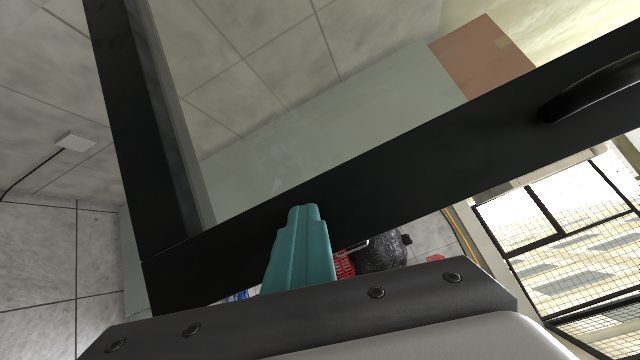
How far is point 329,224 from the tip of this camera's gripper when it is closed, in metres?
0.019

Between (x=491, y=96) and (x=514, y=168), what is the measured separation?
0.171 ft

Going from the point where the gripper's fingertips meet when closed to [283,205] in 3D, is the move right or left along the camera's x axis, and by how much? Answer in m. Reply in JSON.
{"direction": "left", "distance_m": 0.020}

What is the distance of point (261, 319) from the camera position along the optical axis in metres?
0.062

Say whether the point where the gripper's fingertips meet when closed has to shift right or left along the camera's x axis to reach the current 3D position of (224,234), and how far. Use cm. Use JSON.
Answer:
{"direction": "left", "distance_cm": 7.3}

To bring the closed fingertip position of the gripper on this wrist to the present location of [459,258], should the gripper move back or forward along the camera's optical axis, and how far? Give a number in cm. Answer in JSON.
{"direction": "back", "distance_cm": 11.3}

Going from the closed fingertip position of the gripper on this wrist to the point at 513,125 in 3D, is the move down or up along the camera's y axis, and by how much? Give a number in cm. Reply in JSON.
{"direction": "up", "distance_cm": 6.7}

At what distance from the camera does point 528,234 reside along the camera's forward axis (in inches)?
632.54

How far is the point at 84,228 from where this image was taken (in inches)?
45.09

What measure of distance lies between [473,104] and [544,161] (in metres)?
0.057

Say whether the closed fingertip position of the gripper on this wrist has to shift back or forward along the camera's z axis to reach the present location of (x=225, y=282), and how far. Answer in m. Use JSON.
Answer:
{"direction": "forward", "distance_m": 0.019}

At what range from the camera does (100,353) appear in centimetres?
6.1

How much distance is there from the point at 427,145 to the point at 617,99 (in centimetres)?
11.1

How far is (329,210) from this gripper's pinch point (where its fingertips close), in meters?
0.020

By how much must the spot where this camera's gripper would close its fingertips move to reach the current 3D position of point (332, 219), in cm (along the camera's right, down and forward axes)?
(2.1, 0.1, 0.1)

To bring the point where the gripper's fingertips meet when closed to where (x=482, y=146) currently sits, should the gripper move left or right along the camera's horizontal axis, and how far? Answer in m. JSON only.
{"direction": "right", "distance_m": 0.123}

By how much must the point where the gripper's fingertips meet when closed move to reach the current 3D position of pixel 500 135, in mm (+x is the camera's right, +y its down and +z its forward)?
(133, -61, -22)

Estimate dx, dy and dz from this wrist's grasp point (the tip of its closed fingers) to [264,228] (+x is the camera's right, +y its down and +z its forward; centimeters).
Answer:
(-3.6, 1.1, 1.6)

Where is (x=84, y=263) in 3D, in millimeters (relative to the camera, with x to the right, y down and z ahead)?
(-1082, 384, 1086)

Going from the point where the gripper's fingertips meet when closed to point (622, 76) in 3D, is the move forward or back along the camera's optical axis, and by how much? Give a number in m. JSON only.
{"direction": "back", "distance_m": 0.069}
